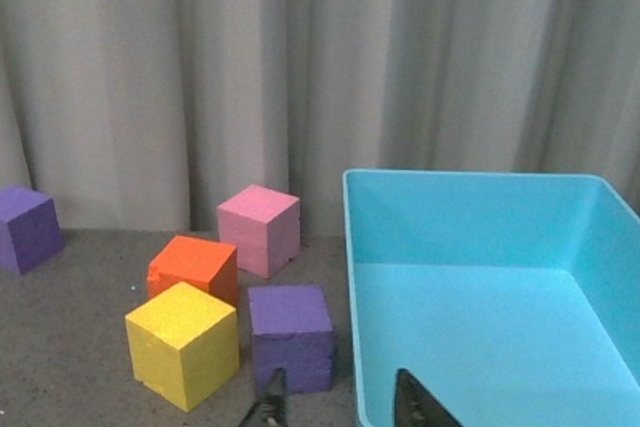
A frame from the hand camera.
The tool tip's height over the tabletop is 27.6 cm.
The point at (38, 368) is 0.0 cm above the tabletop.
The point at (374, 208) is 6.2 cm above the tabletop.
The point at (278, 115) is 13.2 cm above the tabletop.
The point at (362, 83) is 15.9 cm above the tabletop.
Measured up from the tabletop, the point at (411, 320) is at 0.0 cm.
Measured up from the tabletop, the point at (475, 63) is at 17.7 cm.
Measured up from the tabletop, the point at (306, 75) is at 16.1 cm.
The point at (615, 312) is 2.3 cm above the tabletop.
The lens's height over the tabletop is 34.6 cm.
